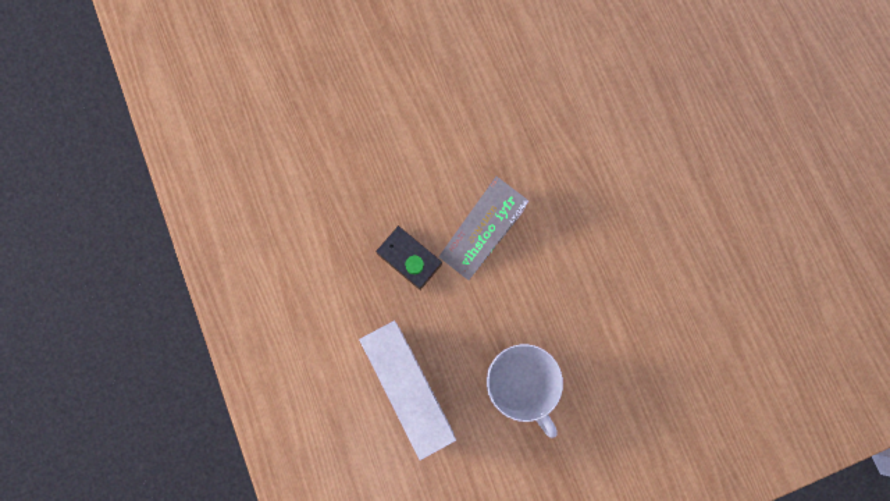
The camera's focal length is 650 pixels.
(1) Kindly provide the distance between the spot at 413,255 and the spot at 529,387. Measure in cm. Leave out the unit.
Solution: 21.2
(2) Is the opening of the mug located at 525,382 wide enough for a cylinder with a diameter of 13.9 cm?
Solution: No.
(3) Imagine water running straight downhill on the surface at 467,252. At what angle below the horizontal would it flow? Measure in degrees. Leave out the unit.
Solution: 31
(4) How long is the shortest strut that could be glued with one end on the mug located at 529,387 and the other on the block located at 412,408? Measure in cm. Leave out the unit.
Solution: 5.4
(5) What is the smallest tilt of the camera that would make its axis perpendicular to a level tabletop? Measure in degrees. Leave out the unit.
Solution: 11
